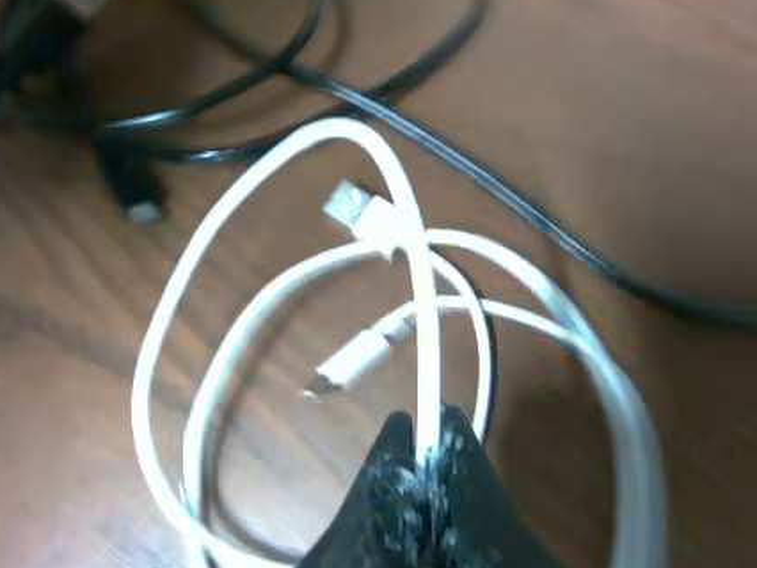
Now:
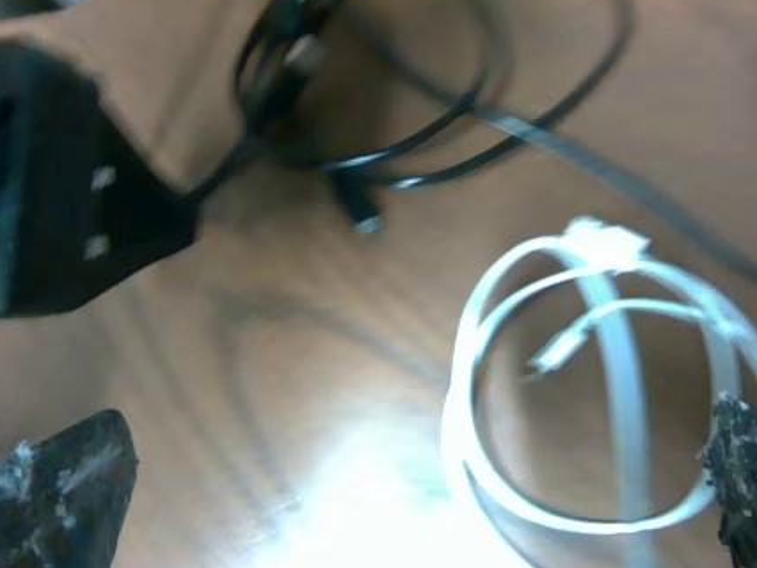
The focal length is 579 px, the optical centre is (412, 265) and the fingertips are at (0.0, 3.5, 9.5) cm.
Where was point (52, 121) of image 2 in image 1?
out of view
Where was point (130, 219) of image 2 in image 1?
out of view
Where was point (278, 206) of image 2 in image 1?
[22, 187]
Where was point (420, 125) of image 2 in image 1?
[218, 82]
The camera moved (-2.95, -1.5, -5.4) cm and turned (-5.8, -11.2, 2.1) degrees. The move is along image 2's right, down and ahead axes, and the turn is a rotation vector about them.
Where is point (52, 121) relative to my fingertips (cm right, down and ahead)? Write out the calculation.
Match in image 1: out of view, so can't triangulate
Depth ≈ 13.2 cm
Right of the camera = (x - centre x) × depth / focal length = (52 - 412) × 13.2 / 579 = -8.2 cm
Down from the camera = (y - centre y) × depth / focal length = (121 - 265) × 13.2 / 579 = -3.3 cm
Offset = (right, down, depth) - fingertips = (-8.2, -3.3, 13.2) - (0.0, 3.5, 9.5) = (-8.2, -6.8, 3.7) cm
Between the fingers? no
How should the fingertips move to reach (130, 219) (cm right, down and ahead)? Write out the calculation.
Match in image 1: out of view, so can't triangulate
Depth ≈ 18.6 cm
Right of the camera = (x - centre x) × depth / focal length = (130 - 412) × 18.6 / 579 = -9.1 cm
Down from the camera = (y - centre y) × depth / focal length = (219 - 265) × 18.6 / 579 = -1.5 cm
Offset = (right, down, depth) - fingertips = (-9.1, -1.5, 18.6) - (0.0, 3.5, 9.5) = (-9.1, -5.0, 9.1) cm
Between the fingers? no
